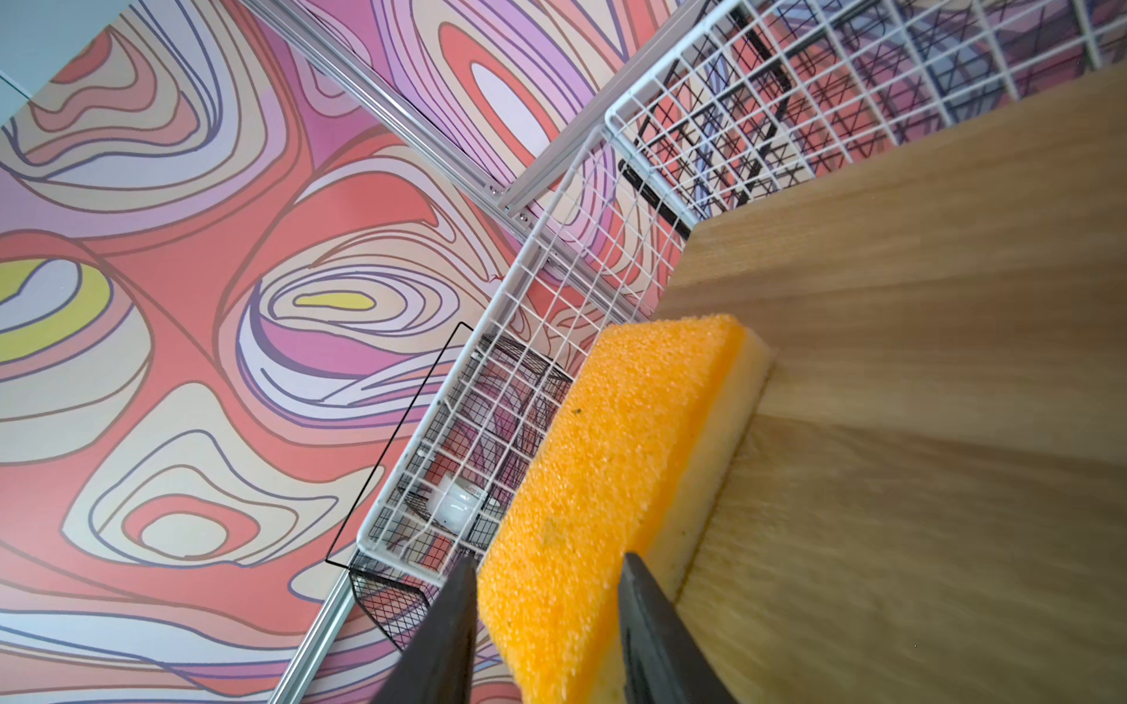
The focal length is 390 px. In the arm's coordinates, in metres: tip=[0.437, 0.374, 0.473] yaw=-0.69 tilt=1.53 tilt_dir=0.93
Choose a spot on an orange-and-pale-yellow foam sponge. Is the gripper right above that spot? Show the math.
Orange-and-pale-yellow foam sponge: at (620, 487)
Where the gripper would land: (594, 607)
Error right in the picture ≈ 0.016 m
Error up in the picture ≈ 0.026 m
Picture right, in the arm's axes = (cos(yaw), sin(yaw)) = (cos(-0.69), sin(-0.69)) = (0.771, -0.637)
Picture up, in the arm's axes = (-sin(yaw), cos(yaw)) = (0.637, 0.771)
Move = error right · picture right + error up · picture up = 0.016 · (0.771, -0.637) + 0.026 · (0.637, 0.771) = (0.029, 0.010) m
Target = tip + move = (0.437, 0.374) + (0.029, 0.010) = (0.466, 0.384) m
Distance to move = √(0.029² + 0.010²) = 0.031 m
Lined up (within 0.02 m)? 0.031 ≥ 0.02, so no
